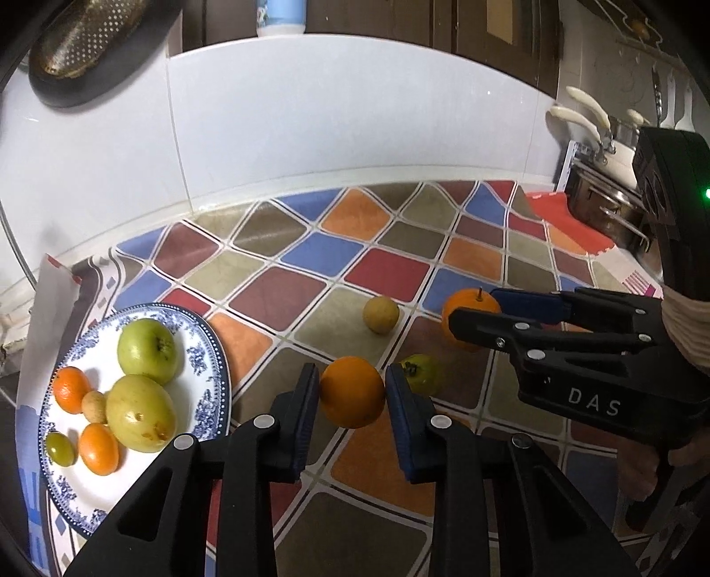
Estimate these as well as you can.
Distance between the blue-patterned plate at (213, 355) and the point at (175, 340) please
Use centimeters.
4.7

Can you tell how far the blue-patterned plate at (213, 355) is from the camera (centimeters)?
17.6

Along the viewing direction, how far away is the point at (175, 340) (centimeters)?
18.8

